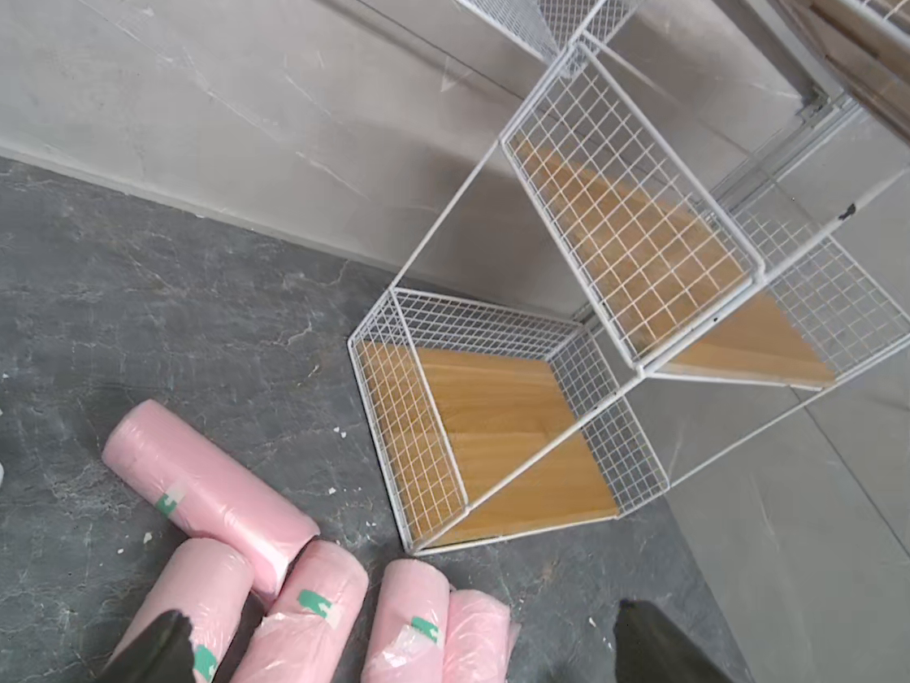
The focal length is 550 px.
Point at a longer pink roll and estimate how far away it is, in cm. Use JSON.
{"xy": [211, 496], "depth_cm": 32.8}
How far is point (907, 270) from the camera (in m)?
0.589
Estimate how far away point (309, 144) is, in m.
0.530
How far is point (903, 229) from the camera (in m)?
0.597
